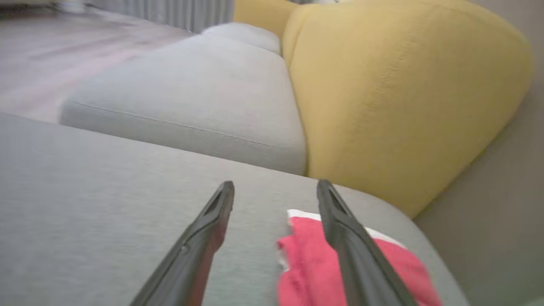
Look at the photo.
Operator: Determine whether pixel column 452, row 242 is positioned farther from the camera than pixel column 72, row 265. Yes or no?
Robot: Yes
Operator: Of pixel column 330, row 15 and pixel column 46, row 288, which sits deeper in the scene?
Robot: Out of pixel column 330, row 15 and pixel column 46, row 288, the one further from the camera is pixel column 330, row 15.
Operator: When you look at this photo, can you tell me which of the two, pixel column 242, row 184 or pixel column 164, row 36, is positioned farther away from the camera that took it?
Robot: Of pixel column 242, row 184 and pixel column 164, row 36, the one sitting further away is pixel column 164, row 36.
